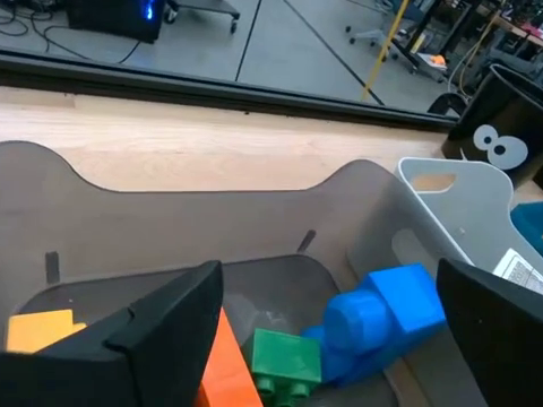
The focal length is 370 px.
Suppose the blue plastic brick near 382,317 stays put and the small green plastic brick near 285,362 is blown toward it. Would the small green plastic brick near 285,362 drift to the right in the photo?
yes
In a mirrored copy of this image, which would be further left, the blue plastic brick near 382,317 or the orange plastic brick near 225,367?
the blue plastic brick
